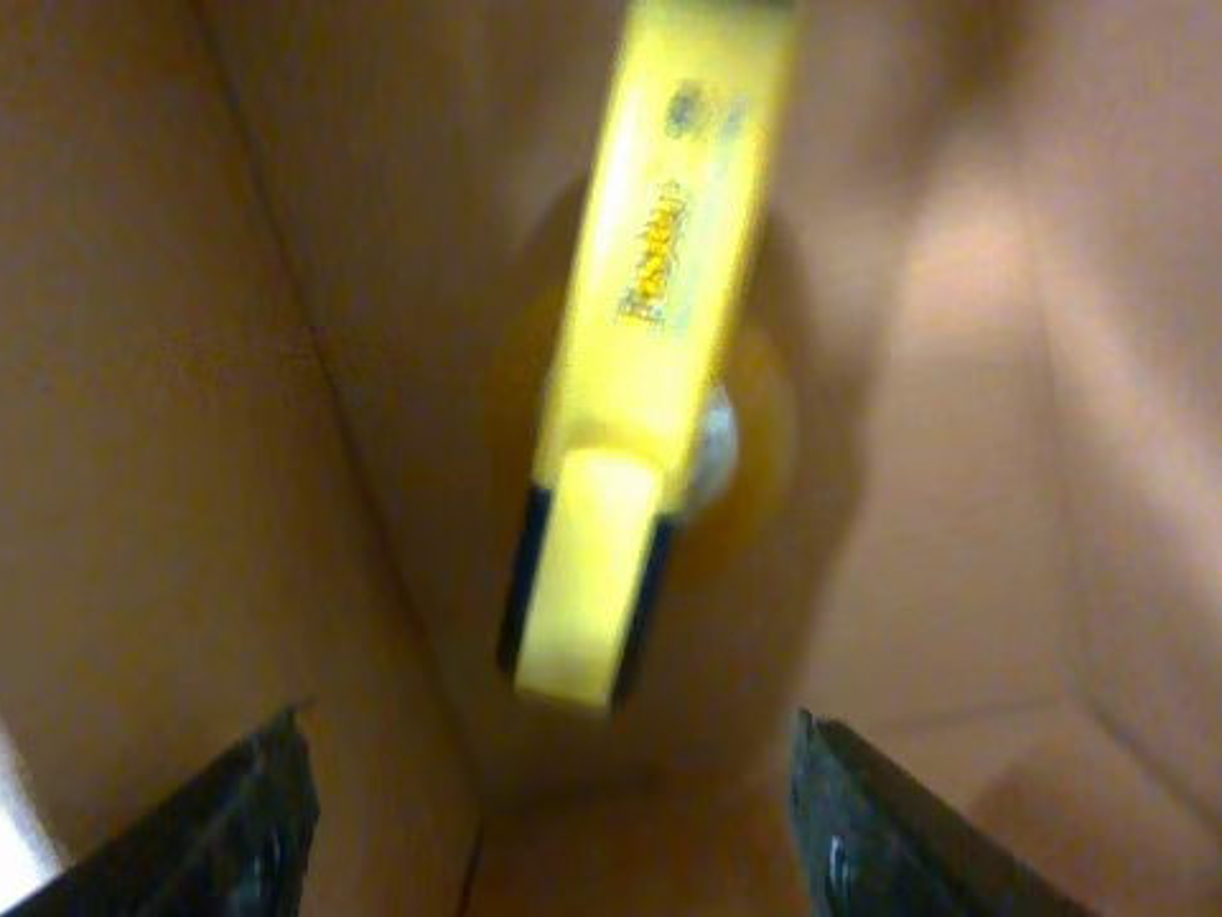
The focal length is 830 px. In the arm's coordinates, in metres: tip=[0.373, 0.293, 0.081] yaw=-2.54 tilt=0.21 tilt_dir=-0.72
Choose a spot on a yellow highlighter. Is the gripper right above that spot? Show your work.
Yellow highlighter: at (703, 64)
Going straight down, the gripper lands at: (570, 617)
Offset right in the picture: about 0.018 m
Offset up in the picture: about 0.082 m
Picture right, in the arm's axes = (cos(yaw), sin(yaw)) = (cos(-2.54), sin(-2.54)) = (-0.824, -0.566)
Picture up, in the arm's axes = (-sin(yaw), cos(yaw)) = (0.566, -0.824)
Move = offset right * picture right + offset up * picture up = 0.018 * (-0.824, -0.566) + 0.082 * (0.566, -0.824) = (0.032, -0.078) m
Goal = tip + move = (0.373, 0.293) + (0.032, -0.078) = (0.405, 0.215) m
Distance to move = sqrt(0.032^2 + (-0.078)^2) = 0.084 m
Lined up (within 0.02 m)? 0.084 >= 0.02, so no
